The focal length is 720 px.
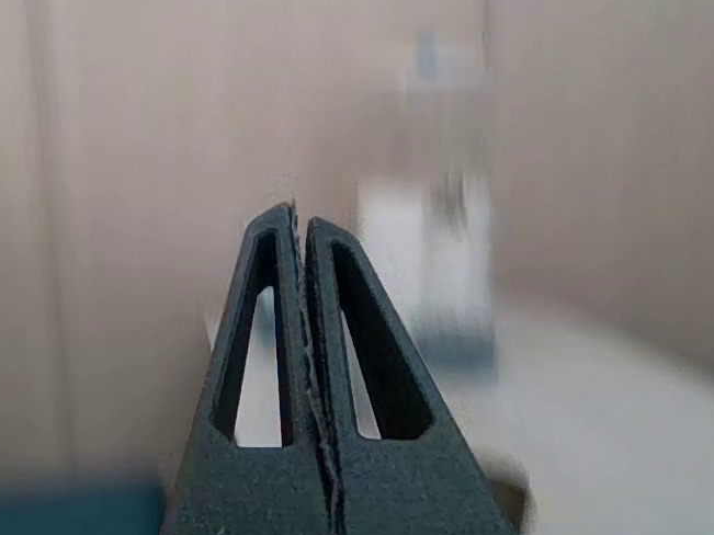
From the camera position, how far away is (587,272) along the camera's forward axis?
153.0 centimetres

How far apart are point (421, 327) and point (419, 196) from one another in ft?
0.66

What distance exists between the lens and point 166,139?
1.24 metres

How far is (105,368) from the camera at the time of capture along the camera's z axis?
1309 mm

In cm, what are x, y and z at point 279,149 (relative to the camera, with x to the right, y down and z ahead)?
(-14.7, -21.8, 131.6)

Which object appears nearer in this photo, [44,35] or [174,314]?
[44,35]

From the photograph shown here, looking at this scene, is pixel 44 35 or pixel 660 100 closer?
pixel 44 35

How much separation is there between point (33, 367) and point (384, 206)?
712 millimetres

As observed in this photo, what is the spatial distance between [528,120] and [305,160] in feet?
1.39

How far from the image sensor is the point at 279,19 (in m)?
1.26

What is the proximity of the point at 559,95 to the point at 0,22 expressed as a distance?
101.5 centimetres

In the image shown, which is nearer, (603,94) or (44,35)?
(44,35)

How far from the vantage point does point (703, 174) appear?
5.119ft

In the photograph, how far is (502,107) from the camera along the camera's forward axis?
139.2 centimetres

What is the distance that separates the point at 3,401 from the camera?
1259 mm

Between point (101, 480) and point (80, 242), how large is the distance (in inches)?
18.21

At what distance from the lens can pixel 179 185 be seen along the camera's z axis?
4.170 feet

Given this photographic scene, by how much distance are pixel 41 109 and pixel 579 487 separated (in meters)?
0.98

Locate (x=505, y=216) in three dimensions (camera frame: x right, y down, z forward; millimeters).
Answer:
(275, -99, 1446)

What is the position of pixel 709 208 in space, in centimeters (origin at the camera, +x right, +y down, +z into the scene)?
(69.5, -11.9, 158.2)

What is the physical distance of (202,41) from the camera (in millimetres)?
1223
